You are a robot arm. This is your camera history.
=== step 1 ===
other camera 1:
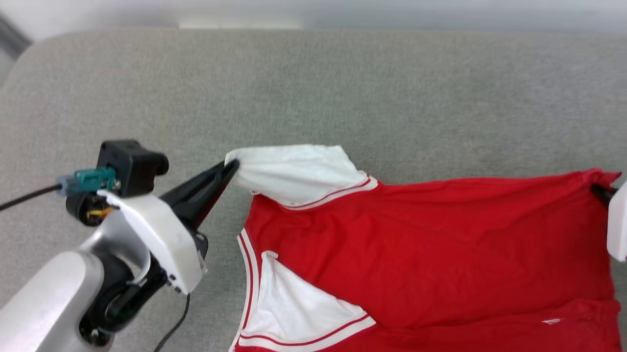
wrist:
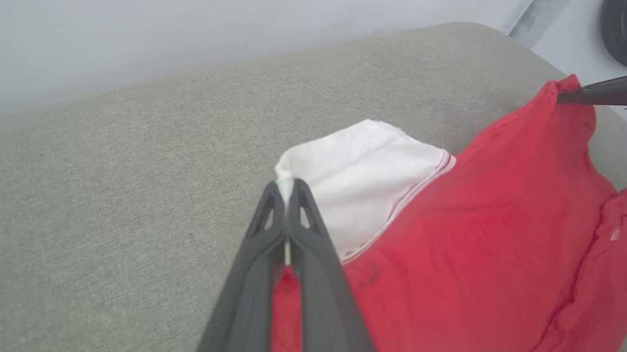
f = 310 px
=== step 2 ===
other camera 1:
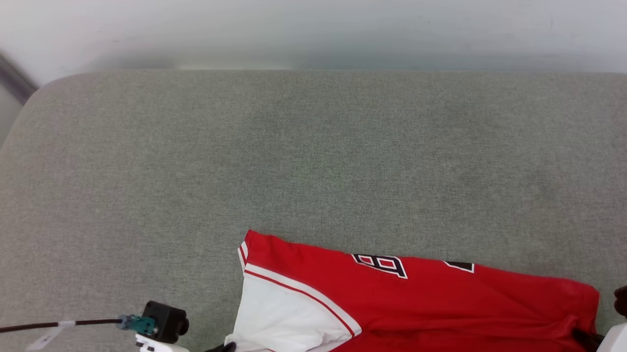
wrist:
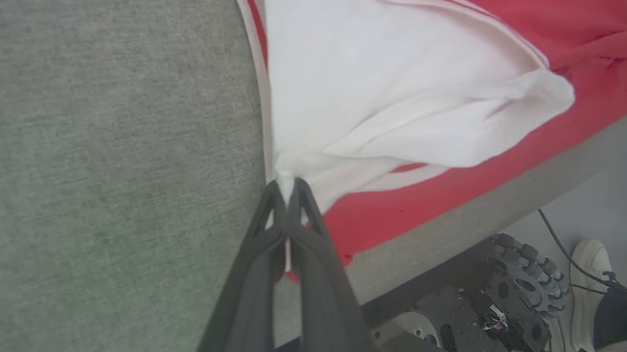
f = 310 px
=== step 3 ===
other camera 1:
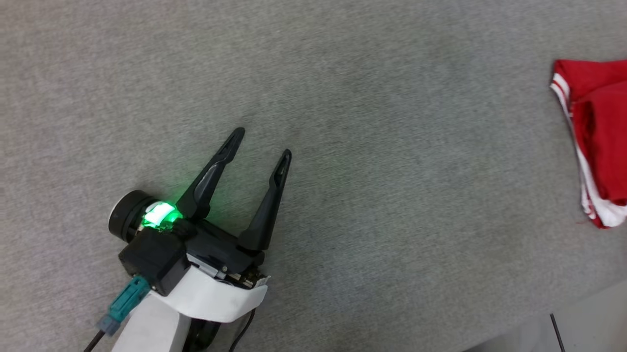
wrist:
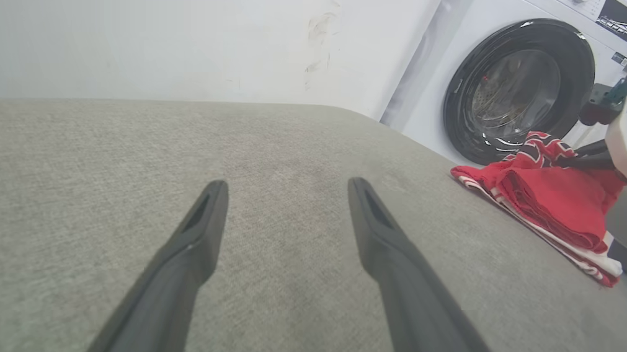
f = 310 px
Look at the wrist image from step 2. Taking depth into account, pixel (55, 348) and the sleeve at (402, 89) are 0.177 metres apart.
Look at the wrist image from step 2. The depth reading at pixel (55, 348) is 0.104 metres.
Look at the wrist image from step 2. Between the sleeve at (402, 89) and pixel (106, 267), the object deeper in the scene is the sleeve at (402, 89).
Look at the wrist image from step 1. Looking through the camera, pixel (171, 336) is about 0.208 metres away.
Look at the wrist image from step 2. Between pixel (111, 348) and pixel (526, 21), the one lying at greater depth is pixel (526, 21).
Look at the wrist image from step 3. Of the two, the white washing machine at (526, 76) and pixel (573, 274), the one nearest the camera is pixel (573, 274).
